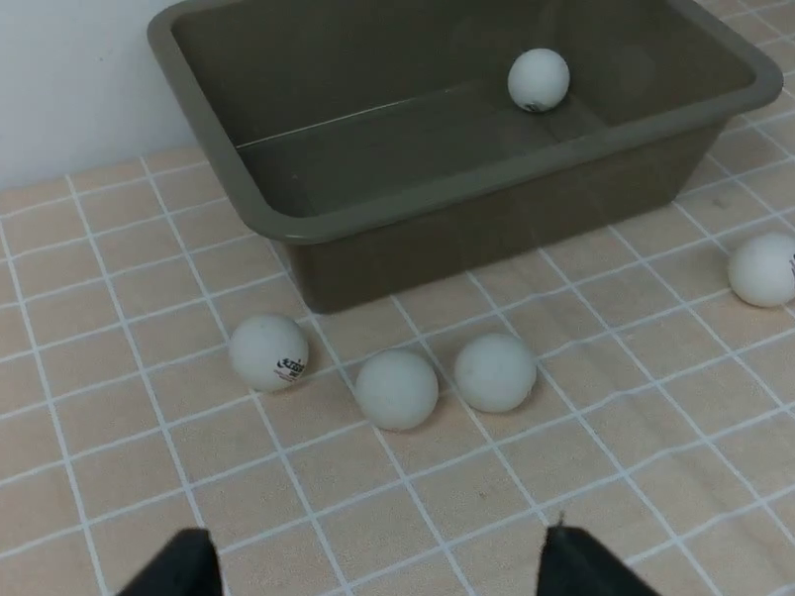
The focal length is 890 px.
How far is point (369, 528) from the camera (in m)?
0.41
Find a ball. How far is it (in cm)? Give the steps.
Position in the image: (497, 372)
Edge pixels: (466, 401), (524, 343)
Size in the image = √((524 − 466)² + (401 − 343)²) = 82 px
Physical size ≈ 4.0 cm
Distance = focal length × physical size / size in the image = 890 × 4.0 / 82 = 43.4 cm
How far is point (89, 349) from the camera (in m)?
0.48
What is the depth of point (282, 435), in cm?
44.5
